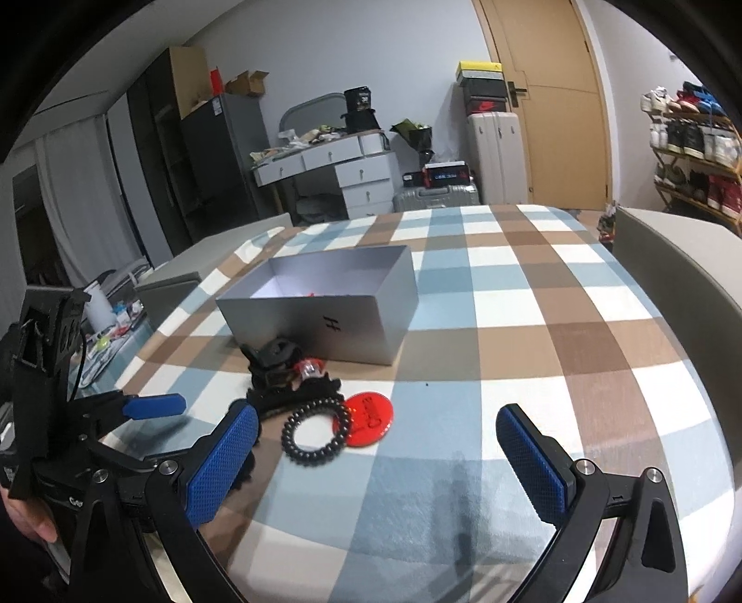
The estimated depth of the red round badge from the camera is 0.18 m.
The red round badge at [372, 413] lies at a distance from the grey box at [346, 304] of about 0.08 m.
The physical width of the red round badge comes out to 0.03 m.
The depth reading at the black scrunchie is 0.19 m.
